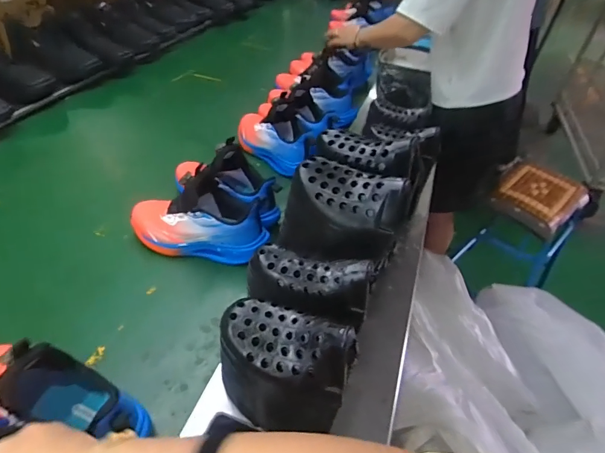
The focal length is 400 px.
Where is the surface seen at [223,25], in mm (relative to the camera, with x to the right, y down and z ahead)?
(-365, -929, 1826)

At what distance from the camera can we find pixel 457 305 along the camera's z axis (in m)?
1.07

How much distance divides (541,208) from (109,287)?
4.407 ft

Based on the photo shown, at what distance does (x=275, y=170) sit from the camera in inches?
37.42

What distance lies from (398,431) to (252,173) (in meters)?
0.57

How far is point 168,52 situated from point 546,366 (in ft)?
5.41

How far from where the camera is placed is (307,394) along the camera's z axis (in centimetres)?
40.0

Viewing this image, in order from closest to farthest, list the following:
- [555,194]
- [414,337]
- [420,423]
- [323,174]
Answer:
[323,174], [420,423], [414,337], [555,194]

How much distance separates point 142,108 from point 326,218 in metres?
0.96

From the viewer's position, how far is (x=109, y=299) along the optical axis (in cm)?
64.6

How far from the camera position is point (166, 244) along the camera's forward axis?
0.70 meters

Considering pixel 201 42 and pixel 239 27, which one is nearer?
pixel 201 42

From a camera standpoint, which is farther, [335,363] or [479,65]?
[479,65]

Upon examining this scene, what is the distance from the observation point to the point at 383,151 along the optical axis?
548mm

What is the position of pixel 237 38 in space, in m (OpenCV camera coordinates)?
(-0.287, -0.836, 1.758)

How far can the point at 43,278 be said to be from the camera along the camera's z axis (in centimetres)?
66.6

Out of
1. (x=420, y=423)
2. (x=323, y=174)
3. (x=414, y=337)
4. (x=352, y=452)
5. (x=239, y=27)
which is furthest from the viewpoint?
(x=239, y=27)

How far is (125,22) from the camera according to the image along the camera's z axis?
1438mm

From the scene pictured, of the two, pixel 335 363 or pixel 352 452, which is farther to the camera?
pixel 335 363

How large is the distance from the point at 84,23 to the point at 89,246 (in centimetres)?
95.2

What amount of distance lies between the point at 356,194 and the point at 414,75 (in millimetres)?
873

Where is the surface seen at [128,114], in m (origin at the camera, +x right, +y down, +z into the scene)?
(-0.526, -0.340, 1.193)

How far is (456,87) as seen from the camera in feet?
3.70
